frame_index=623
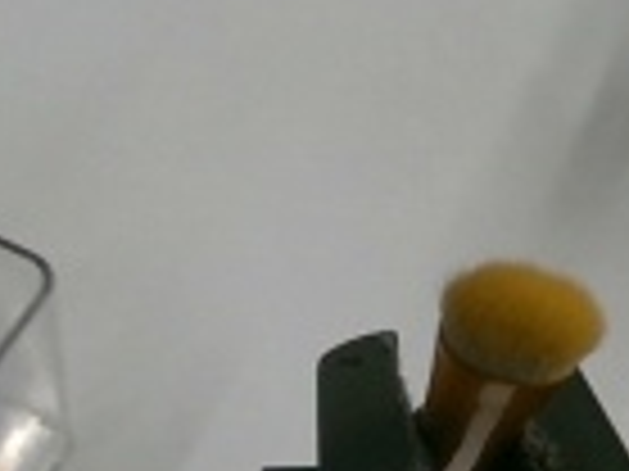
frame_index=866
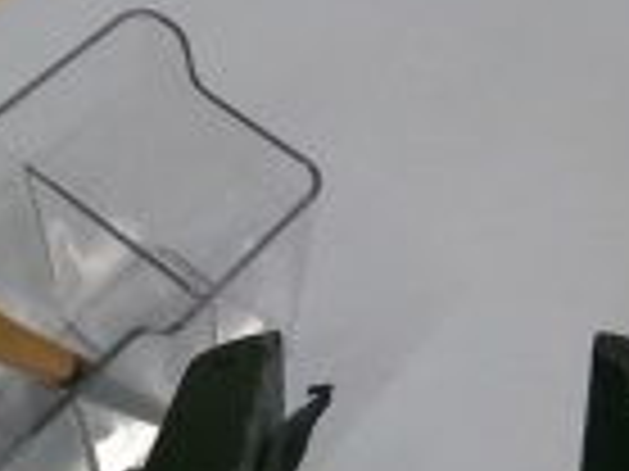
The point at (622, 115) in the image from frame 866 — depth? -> 38.4 cm
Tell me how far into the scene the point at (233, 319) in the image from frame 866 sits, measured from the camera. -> 24.2 cm
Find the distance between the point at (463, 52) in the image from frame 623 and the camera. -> 40.4 cm
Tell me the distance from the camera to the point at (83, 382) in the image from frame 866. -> 19.1 cm
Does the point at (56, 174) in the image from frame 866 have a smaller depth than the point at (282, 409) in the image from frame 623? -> yes
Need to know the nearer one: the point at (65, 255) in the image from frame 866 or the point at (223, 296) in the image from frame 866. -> the point at (223, 296) in the image from frame 866
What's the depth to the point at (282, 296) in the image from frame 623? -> 32.3 cm
